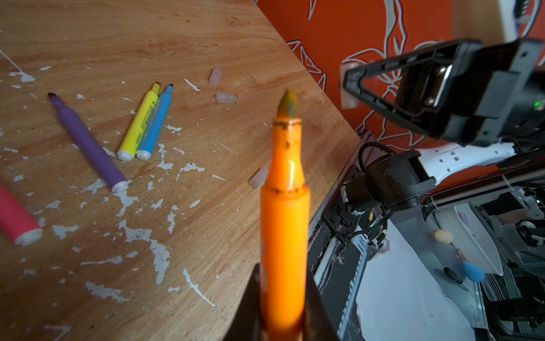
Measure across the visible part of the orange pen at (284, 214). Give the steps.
True span ≈ 1.4 cm
Endpoints: (260, 214), (309, 215)
Span in the image = sqrt((309 - 260)^2 + (215 - 214)^2) = 49 px
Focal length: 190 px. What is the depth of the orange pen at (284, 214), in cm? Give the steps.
Depth = focal length * true span / span in the image = 190 * 1.4 / 49 = 5.4 cm
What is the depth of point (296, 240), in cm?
5.4
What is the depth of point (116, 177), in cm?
19.8
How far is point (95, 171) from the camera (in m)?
0.201
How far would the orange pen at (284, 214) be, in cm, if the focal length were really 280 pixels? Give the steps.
Depth = focal length * true span / span in the image = 280 * 1.4 / 49 = 8.0 cm
